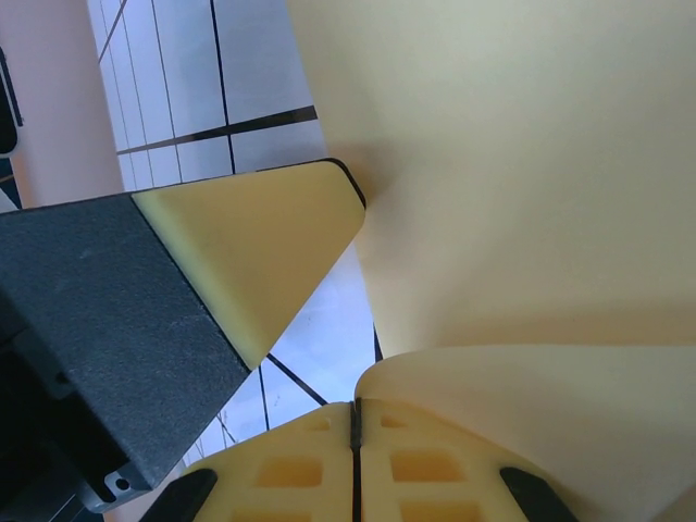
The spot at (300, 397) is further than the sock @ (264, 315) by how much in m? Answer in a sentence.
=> The camera can't see the sock from here.
